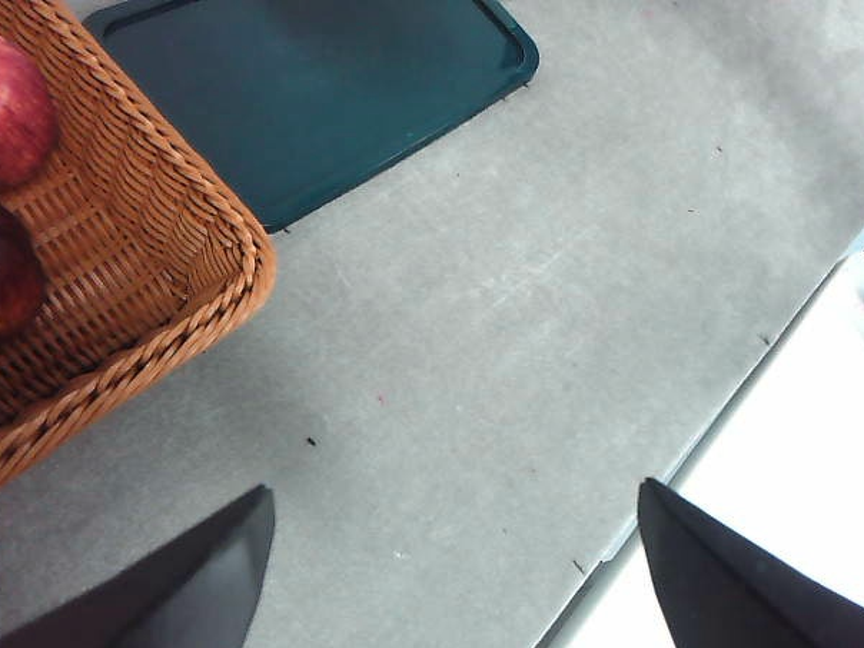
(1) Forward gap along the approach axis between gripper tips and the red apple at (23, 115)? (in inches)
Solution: 7.5 in
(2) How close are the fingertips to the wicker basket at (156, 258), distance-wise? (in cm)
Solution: 26.6 cm
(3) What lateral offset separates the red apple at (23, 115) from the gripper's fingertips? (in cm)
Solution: 18.7 cm left
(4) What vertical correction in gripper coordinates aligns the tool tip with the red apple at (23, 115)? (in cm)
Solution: 6.5 cm up
